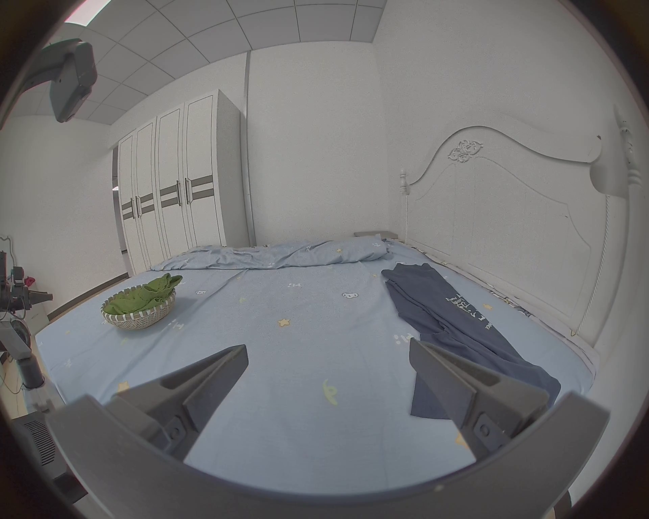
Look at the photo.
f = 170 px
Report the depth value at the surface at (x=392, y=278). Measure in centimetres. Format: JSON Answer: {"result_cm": 64}
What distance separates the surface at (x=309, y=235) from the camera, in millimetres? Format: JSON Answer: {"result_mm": 1945}
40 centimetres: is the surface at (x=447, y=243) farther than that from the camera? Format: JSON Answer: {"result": true}
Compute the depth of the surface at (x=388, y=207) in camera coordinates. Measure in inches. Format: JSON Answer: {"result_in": 73}
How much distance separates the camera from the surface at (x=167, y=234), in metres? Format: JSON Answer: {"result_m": 1.43}
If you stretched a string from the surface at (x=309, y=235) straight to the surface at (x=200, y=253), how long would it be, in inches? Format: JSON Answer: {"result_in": 45}
